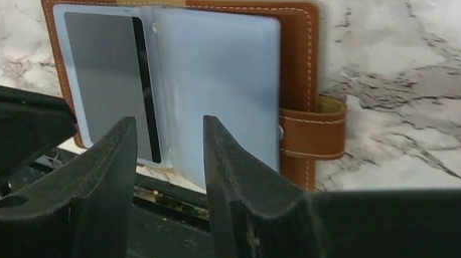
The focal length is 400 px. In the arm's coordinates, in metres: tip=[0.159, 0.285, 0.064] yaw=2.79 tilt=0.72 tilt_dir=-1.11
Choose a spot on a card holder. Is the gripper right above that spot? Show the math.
Card holder: pixel (310, 118)
Going straight down, the gripper lands at: (212, 91)
Error right in the picture ≈ 0.044 m
Error up in the picture ≈ -0.003 m
Picture right, in the arm's axes = (cos(yaw), sin(yaw)) = (cos(2.79), sin(2.79)) = (-0.939, 0.344)
Picture up, in the arm's axes = (-sin(yaw), cos(yaw)) = (-0.344, -0.939)
Move = error right × picture right + error up × picture up = 0.044 × (-0.939, 0.344) + (-0.003) × (-0.344, -0.939) = (-0.040, 0.018) m
Goal = tip + move = (0.159, 0.285) + (-0.040, 0.018) = (0.119, 0.303) m
Distance to move = √((-0.040)² + 0.018²) = 0.044 m
Lined up (within 0.02 m)? 0.044 ≥ 0.02, so no
